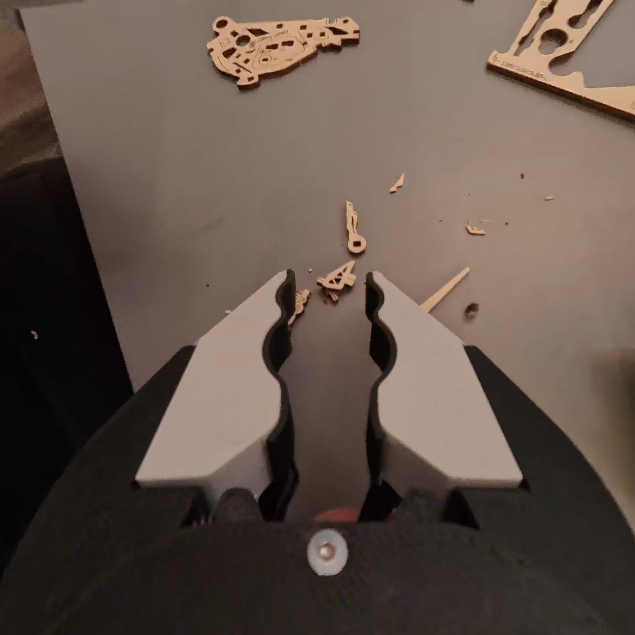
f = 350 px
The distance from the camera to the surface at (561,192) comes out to 16.2 centimeters.
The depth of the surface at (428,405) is 7.6 centimeters.
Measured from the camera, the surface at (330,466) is 15.4 centimeters away.
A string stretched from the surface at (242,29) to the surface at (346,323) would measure 20.2 centimeters.
